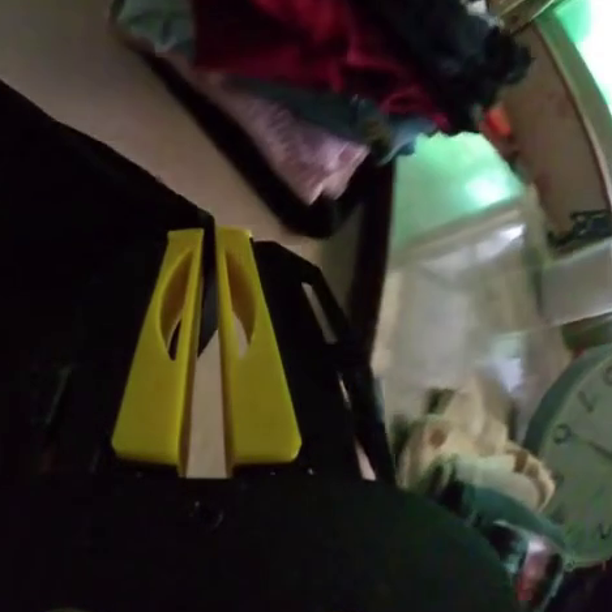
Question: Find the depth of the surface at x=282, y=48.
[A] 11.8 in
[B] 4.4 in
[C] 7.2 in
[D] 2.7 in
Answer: C

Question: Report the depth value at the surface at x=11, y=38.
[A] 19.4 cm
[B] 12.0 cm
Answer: A

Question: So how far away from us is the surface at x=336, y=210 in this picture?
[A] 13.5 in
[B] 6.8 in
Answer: A

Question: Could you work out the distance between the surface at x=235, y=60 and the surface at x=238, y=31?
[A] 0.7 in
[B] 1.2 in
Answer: A

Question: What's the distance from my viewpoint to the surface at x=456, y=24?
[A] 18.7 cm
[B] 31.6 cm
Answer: A

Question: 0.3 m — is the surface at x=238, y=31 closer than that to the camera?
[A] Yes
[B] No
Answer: A

